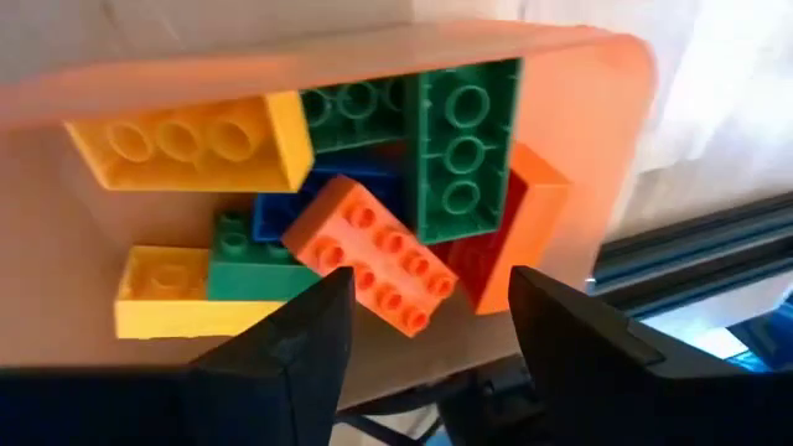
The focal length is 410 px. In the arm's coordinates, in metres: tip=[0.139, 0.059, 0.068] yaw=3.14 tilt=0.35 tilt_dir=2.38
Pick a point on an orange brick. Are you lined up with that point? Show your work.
Orange brick: at (345, 233)
Where the gripper would land: (397, 216)
Gap right in the picture ≈ -0.019 m
Gap up in the picture ≈ -0.002 m
Picture right, in the arm's axes = (cos(yaw), sin(yaw)) = (cos(3.14), sin(3.14)) = (-1.000, 0.002)
Picture up, in the arm's axes = (-sin(yaw), cos(yaw)) = (-0.002, -1.000)
Move = gap right * picture right + gap up * picture up = -0.019 * (-1.000, 0.002) + (-0.002) * (-0.002, -1.000) = (0.019, 0.002) m
New position = tip + move = (0.139, 0.059) + (0.019, 0.002) = (0.158, 0.061) m
Distance to move = sqrt(0.019^2 + 0.002^2) = 0.019 m
Lined up (within 0.02 m)? 0.019 < 0.02, so yes
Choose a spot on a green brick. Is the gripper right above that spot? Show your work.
Green brick: at (353, 110)
Where the gripper would land: (397, 216)
Gap right in the picture ≈ -0.012 m
Gap up in the picture ≈ 0.036 m
Picture right, in the arm's axes = (cos(yaw), sin(yaw)) = (cos(3.14), sin(3.14)) = (-1.000, 0.002)
Picture up, in the arm's axes = (-sin(yaw), cos(yaw)) = (-0.002, -1.000)
Move = gap right * picture right + gap up * picture up = -0.012 * (-1.000, 0.002) + 0.036 * (-0.002, -1.000) = (0.012, -0.036) m
New position = tip + move = (0.139, 0.059) + (0.012, -0.036) = (0.151, 0.023) m
Distance to move = sqrt(0.012^2 + (-0.036)^2) = 0.038 m
Lined up (within 0.02 m)? 0.038 >= 0.02, so no
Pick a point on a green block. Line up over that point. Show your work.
Green block: at (257, 273)
Where the gripper would land: (397, 216)
Gap right in the picture ≈ -0.050 m
Gap up in the picture ≈ -0.018 m
Picture right, in the arm's axes = (cos(yaw), sin(yaw)) = (cos(3.14), sin(3.14)) = (-1.000, 0.002)
Picture up, in the arm's axes = (-sin(yaw), cos(yaw)) = (-0.002, -1.000)
Move = gap right * picture right + gap up * picture up = -0.050 * (-1.000, 0.002) + (-0.018) * (-0.002, -1.000) = (0.050, 0.018) m
New position = tip + move = (0.139, 0.059) + (0.050, 0.018) = (0.189, 0.077) m
Distance to move = sqrt(0.050^2 + 0.018^2) = 0.053 m
Lined up to begin with (within 0.02 m)? 0.053 >= 0.02, so no
